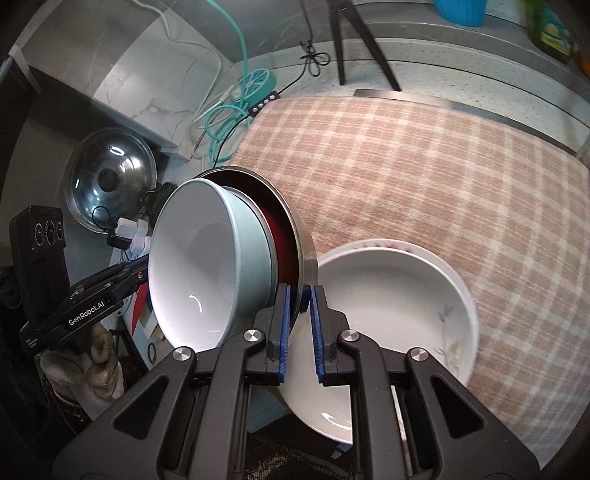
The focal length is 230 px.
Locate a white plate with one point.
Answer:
(387, 325)

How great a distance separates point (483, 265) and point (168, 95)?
65.8cm

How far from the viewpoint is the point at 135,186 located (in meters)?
0.520

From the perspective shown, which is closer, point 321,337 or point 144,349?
point 321,337

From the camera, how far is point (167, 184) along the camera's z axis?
20.65 inches

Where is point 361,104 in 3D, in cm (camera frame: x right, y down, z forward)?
(9.4, -18.5, 27.9)

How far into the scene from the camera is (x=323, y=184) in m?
0.274

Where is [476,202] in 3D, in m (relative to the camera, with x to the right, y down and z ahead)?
(0.186, -0.032, 0.180)

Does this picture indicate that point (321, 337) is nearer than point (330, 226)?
Yes

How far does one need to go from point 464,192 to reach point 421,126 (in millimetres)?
100

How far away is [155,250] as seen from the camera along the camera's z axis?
155 millimetres

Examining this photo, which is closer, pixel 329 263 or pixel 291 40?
pixel 329 263

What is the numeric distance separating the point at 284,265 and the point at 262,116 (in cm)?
32.8

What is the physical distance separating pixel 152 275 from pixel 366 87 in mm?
401

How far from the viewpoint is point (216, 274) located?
15.4 centimetres

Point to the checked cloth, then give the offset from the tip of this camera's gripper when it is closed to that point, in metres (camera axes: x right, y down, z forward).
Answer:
(423,177), offset (0.138, -0.098, 0.086)

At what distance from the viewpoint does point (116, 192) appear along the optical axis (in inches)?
18.72

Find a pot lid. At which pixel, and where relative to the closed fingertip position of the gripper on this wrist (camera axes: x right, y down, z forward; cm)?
(109, 181), offset (-50.1, -17.6, 31.4)

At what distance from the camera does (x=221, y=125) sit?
0.485m

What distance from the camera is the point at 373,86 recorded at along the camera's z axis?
0.311 meters
